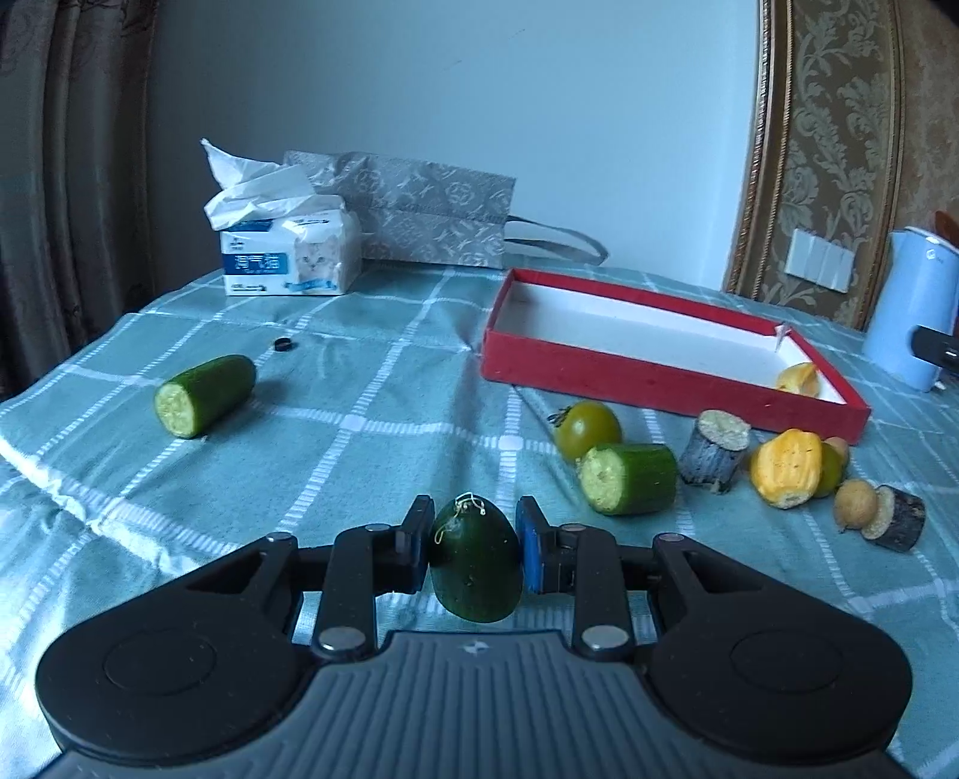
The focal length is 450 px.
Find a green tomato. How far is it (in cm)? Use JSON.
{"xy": [584, 425], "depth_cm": 21.4}
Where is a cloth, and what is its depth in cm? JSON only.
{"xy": [377, 412], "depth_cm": 25.5}
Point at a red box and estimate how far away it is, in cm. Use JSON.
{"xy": [600, 364], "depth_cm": 27.3}
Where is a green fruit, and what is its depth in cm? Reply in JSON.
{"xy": [474, 545], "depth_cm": 12.1}
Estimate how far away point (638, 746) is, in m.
0.037
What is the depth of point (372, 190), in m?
0.489
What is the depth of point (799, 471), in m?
0.194
